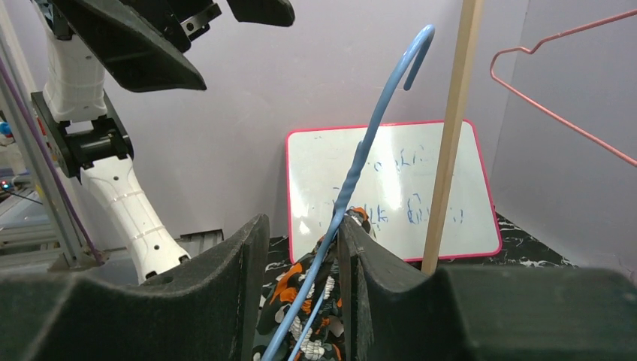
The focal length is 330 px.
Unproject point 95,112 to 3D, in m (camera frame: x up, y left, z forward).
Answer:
(0.101, 0.316, 0.456)

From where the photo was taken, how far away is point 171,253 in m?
0.448

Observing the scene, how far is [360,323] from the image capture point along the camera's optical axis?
0.257ft

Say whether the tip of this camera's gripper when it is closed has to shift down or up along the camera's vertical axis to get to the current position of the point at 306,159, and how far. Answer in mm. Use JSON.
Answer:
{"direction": "up", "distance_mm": 71}

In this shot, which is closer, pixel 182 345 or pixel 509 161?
pixel 182 345

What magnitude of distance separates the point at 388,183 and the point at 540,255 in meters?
0.371

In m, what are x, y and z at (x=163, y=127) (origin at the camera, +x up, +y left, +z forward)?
(0.116, 0.322, 0.669)

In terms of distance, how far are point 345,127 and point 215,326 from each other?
67.7 cm

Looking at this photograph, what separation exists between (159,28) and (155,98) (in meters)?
0.474

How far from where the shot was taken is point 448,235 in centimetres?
64.6

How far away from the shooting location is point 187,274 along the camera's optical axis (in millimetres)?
79

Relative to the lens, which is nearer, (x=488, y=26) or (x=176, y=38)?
(x=176, y=38)

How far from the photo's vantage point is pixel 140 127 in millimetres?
659

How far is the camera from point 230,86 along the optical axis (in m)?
0.667

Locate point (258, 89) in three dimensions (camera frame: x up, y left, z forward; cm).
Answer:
(19.7, 12.6, 68.2)

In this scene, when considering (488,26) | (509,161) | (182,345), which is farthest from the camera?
(509,161)

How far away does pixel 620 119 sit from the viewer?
1.952 feet

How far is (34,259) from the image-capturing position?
0.706 m

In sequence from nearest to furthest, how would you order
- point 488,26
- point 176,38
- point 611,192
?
point 176,38, point 611,192, point 488,26

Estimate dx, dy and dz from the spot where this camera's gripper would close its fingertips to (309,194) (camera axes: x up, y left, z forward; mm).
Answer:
(-4, 11, 526)

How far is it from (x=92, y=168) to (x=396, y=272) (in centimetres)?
51.0

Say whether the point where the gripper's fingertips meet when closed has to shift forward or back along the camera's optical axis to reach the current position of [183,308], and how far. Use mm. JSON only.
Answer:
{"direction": "back", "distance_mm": 95}

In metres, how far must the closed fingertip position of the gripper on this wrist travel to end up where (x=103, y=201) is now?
0.426

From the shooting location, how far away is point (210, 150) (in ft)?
2.330

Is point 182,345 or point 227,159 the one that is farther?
point 227,159

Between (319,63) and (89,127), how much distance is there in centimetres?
43.7

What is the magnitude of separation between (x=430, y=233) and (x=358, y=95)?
1.350ft
